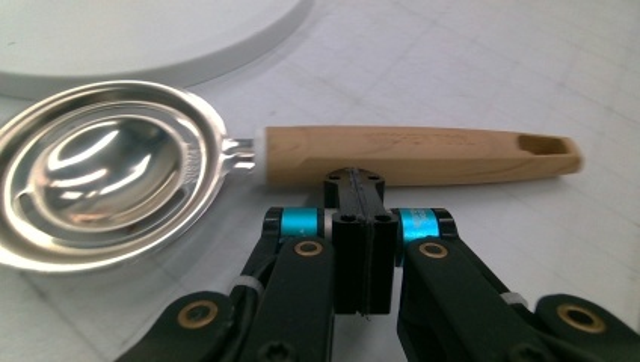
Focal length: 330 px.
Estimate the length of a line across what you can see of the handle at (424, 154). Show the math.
Physical size: about 2.0 cm
Edge pixels: (424, 127), (424, 184)
Size in pixels = 184 - 127 = 57 px
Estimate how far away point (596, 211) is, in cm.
12.3
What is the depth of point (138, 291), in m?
0.094
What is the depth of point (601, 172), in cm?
13.3
